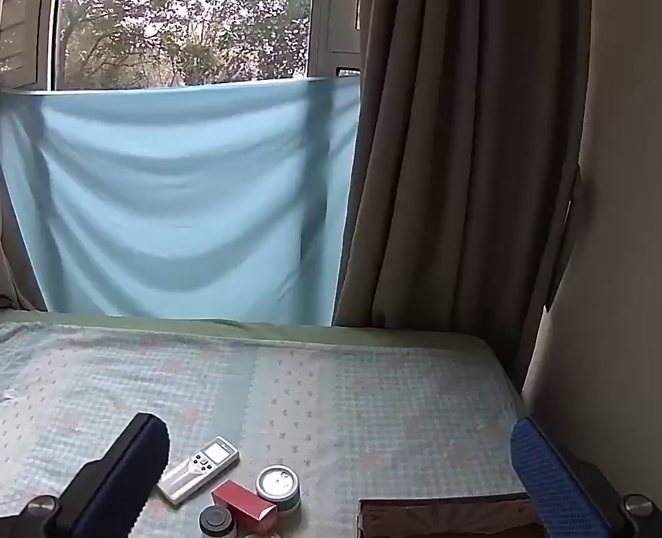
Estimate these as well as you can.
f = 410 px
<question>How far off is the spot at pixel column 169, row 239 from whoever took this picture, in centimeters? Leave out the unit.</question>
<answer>117</answer>
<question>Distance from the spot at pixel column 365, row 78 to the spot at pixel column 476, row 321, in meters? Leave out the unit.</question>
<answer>0.71</answer>
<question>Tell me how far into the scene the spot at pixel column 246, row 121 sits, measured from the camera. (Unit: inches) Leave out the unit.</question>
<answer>41</answer>
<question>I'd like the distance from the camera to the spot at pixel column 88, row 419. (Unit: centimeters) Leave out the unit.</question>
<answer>67</answer>
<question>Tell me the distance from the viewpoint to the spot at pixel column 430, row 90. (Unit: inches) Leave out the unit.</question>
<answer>32</answer>
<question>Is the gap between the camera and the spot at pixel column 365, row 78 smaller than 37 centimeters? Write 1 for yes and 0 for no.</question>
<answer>0</answer>
